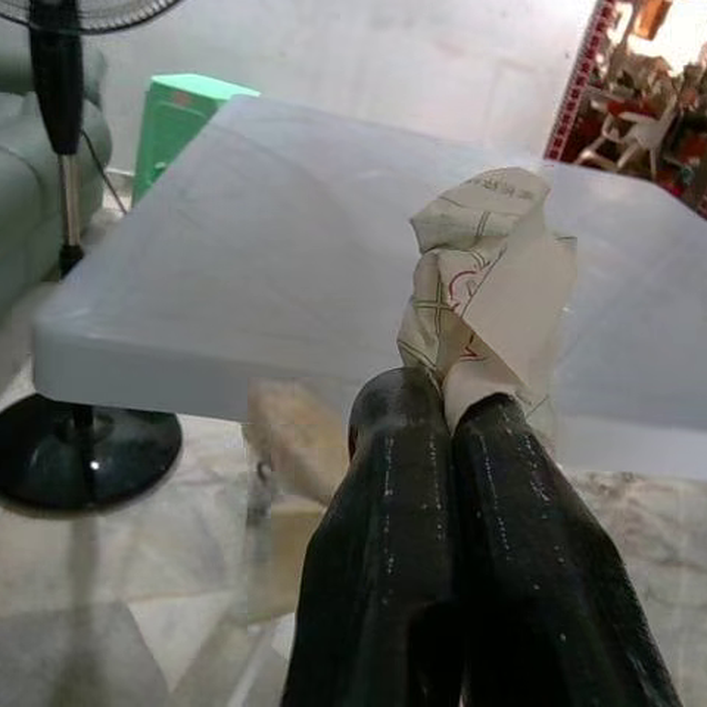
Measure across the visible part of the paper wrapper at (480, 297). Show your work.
Real size ≈ 2.7 cm
Edge pixels: (413, 290), (561, 307)
Size in pixels = sqrt((561 - 413)^2 + (307 - 290)^2) = 149 px
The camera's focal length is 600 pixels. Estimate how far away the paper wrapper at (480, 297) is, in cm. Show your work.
Distance = focal length * real size / size in pixels = 600 * 2.7 / 149 = 10.9 cm
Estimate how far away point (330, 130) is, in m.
0.878
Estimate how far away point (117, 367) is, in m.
0.324
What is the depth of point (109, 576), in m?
1.012
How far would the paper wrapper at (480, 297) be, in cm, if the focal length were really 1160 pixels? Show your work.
Distance = focal length * real size / size in pixels = 1160 * 2.7 / 149 = 21.0 cm
